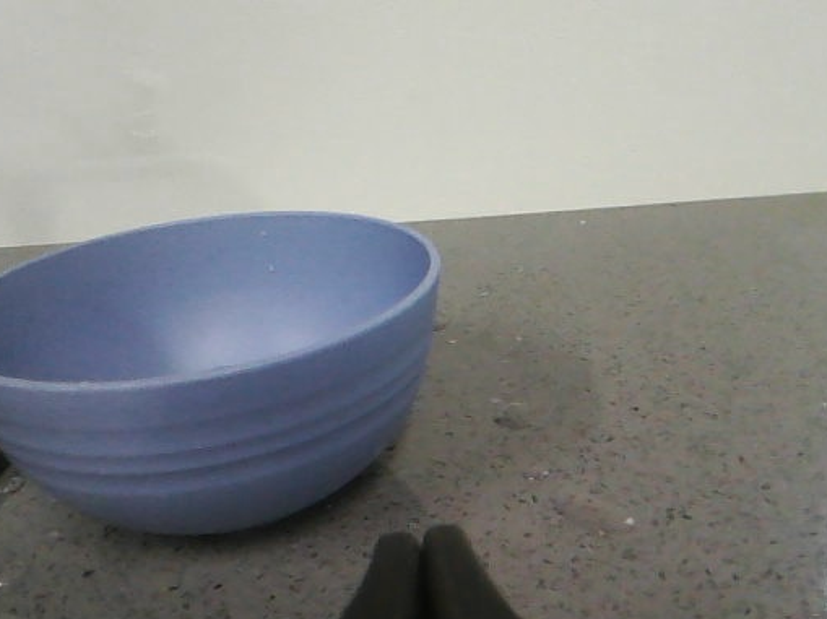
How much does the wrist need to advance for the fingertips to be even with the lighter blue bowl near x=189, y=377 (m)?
The lighter blue bowl near x=189, y=377: 0.07 m.
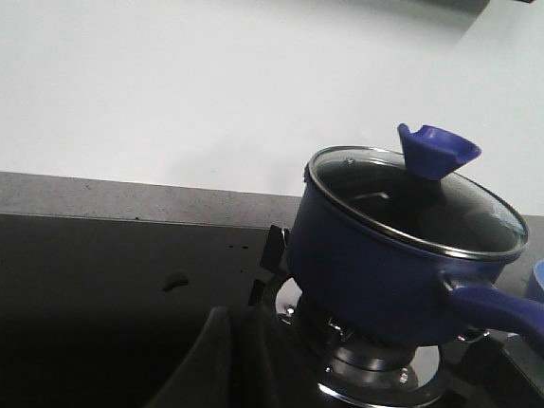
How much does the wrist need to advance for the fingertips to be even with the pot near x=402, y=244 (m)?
The pot near x=402, y=244: 0.17 m.
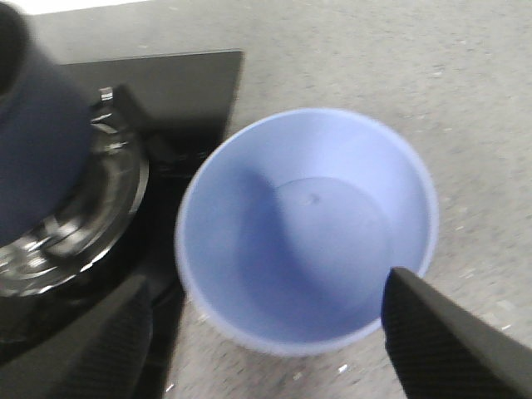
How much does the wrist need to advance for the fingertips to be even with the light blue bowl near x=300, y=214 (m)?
The light blue bowl near x=300, y=214: 0.18 m.
